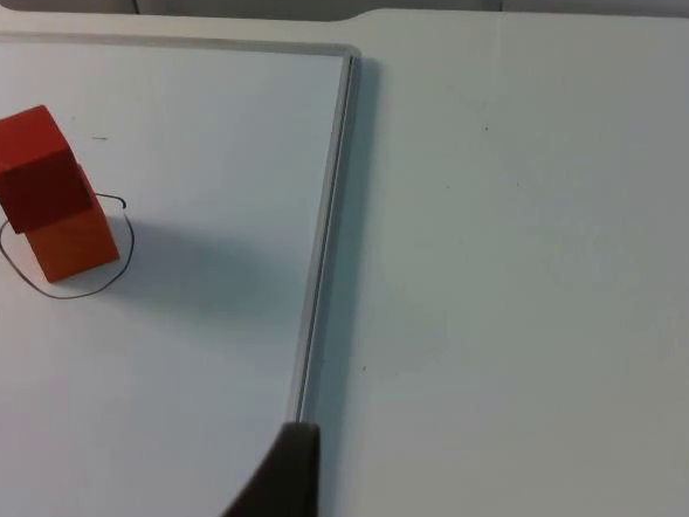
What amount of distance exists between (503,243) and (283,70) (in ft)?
0.89

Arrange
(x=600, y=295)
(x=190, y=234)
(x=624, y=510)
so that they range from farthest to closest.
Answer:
(x=190, y=234), (x=600, y=295), (x=624, y=510)

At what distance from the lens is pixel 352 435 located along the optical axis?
0.41 m

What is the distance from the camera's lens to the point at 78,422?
415mm

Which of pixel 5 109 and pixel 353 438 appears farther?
pixel 5 109

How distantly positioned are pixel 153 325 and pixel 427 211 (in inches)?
8.45

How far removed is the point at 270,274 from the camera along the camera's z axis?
19.21 inches

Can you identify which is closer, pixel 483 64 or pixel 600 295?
pixel 600 295

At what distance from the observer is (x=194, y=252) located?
1.648 ft

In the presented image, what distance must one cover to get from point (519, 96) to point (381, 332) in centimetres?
28.4

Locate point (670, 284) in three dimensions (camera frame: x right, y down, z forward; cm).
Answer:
(21.9, 1.8, 48.1)

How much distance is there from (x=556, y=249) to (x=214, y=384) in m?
0.25

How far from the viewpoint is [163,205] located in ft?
1.75

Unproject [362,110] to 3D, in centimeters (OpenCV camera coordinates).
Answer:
(1.5, -12.8, 62.1)

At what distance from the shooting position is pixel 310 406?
16.59 inches

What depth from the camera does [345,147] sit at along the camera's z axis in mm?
579

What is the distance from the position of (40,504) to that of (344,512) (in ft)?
0.54

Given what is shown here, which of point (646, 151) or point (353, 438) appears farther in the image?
point (646, 151)

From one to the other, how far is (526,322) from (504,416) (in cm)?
7.3

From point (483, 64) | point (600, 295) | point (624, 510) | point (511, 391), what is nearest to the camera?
point (624, 510)

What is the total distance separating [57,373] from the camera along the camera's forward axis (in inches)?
17.22

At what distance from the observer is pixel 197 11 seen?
795 millimetres

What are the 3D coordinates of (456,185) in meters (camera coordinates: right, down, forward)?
(0.087, -0.057, 0.554)
